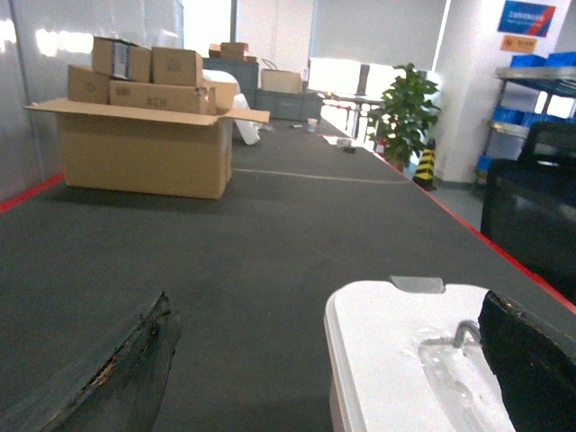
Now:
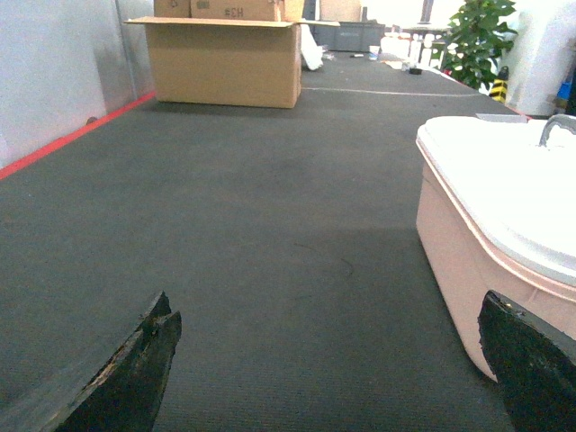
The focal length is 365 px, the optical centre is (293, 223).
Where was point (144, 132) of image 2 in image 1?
[36, 236]
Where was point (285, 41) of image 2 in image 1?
[210, 135]
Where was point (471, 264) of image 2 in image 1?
out of view
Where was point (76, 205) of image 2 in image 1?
out of view
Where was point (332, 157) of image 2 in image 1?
[251, 274]
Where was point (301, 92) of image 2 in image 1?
[232, 175]
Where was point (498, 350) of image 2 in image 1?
on the gripper
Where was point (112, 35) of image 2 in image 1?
[12, 116]
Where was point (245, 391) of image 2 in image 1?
out of view
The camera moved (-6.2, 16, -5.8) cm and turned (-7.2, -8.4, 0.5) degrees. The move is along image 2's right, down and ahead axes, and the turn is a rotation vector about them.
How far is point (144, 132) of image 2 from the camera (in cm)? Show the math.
Same point in image 1: (36, 236)
Lens distortion: small
Without the rotation = (36, 236) rotated by (7.2, 8.4, -0.5) degrees = (108, 193)
Shift in y = 193 - 132 = 61 px
Pixels from centre = 193 - 223 = -30 px
Depth = (focal length * move down - pixels from centre * move ahead) / shift = (365 * 16 - (-30) * (-5.8)) / 61 = (5840 - 174) / 61 = 5666 / 61 = 92.9 cm
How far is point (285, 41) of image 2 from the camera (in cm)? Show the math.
Same point in image 1: (210, 135)
Lens distortion: small
Without the rotation = (210, 135) rotated by (7.2, 8.4, -0.5) degrees = (262, 88)
Shift in y = 88 - 41 = 47 px
Pixels from centre = 88 - 223 = -135 px
Depth = (focal length * move down - pixels from centre * move ahead) / shift = (365 * 16 - (-135) * (-5.8)) / 47 = (5840 - 783) / 47 = 5057 / 47 = 107.6 cm
